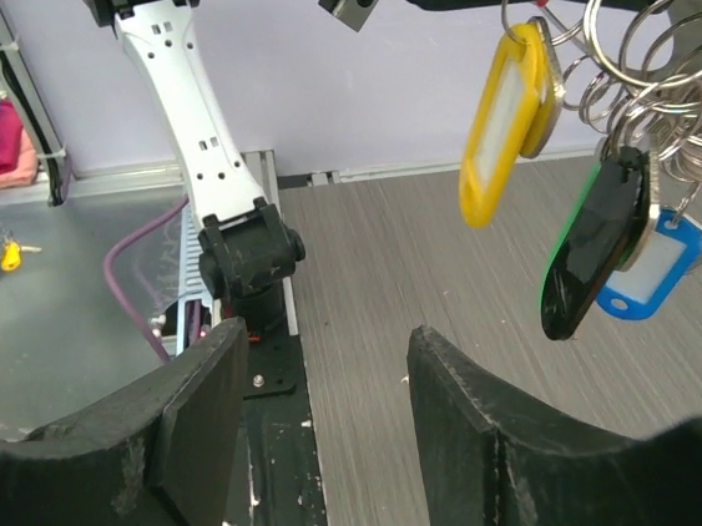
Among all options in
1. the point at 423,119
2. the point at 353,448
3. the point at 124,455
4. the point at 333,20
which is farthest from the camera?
the point at 423,119

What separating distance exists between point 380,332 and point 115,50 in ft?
1.537

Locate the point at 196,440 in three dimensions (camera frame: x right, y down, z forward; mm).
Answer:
(-28, 32, 95)

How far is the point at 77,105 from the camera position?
692 millimetres

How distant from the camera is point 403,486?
1.504 feet

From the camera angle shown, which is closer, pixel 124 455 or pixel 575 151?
pixel 124 455

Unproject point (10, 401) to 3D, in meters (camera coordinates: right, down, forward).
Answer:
(-0.330, 0.135, 0.508)

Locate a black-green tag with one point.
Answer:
(590, 244)

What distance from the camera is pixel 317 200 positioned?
730 millimetres

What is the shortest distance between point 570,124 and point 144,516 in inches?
35.61

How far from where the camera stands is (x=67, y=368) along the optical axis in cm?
53.6

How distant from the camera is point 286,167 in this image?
32.25 inches

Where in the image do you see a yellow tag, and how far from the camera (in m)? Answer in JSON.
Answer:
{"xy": [503, 127], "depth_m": 0.112}

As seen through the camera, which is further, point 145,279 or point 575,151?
point 575,151

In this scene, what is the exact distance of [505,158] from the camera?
11.3 centimetres

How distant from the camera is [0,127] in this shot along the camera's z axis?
0.786m

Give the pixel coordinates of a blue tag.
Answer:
[649,269]

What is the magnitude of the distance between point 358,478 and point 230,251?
225 millimetres

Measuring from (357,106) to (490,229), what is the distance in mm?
259

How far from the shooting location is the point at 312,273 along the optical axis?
0.634 metres
